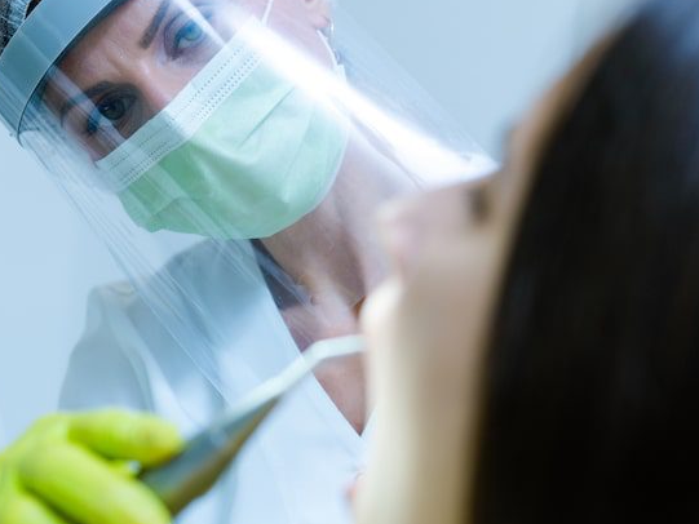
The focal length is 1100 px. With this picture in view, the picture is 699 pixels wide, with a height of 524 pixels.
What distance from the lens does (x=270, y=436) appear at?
88 centimetres

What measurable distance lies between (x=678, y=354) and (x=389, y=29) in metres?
1.40

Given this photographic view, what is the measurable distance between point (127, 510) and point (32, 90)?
1.38ft

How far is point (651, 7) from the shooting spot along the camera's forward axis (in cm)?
48

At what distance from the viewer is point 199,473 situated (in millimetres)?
639

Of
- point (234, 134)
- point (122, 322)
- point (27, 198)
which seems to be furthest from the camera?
point (27, 198)

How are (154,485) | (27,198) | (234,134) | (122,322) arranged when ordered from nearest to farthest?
1. (154,485)
2. (234,134)
3. (122,322)
4. (27,198)

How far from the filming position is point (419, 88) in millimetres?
975

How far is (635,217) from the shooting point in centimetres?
44

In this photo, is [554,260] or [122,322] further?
[122,322]

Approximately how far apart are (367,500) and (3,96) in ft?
1.90

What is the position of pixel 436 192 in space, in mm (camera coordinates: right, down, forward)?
(44, -36, 566)

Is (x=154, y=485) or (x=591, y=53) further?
(x=154, y=485)

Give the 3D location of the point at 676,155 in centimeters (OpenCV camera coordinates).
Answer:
(13, -4, 44)

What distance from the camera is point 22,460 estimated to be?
2.43 feet

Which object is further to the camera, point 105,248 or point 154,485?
point 105,248

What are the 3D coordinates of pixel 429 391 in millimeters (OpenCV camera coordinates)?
(37, 61, 514)

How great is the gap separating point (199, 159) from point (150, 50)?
0.10 metres

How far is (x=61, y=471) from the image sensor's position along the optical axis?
697mm

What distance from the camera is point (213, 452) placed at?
0.63 metres

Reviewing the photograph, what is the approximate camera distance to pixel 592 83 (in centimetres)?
47

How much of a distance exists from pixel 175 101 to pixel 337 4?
0.66ft

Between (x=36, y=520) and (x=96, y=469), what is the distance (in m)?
0.06
